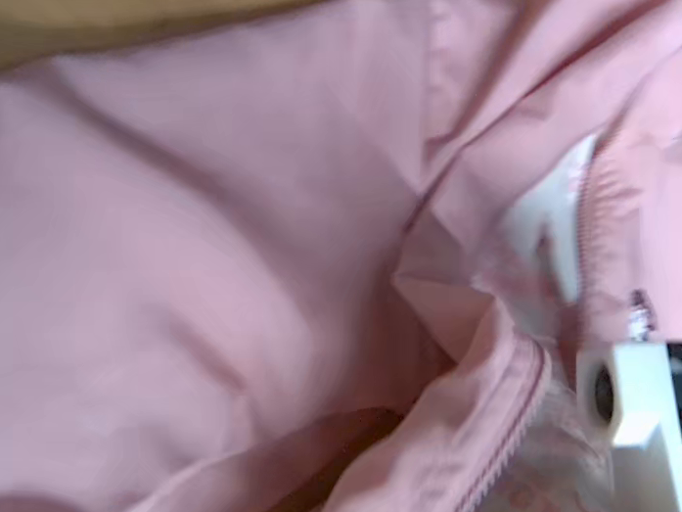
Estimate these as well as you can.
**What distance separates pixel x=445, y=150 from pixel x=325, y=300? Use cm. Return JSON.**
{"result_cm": 9.4}

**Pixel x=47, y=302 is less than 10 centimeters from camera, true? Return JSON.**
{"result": false}

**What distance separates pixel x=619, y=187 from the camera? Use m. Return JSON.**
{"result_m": 0.404}

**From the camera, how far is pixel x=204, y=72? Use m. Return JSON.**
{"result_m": 0.254}

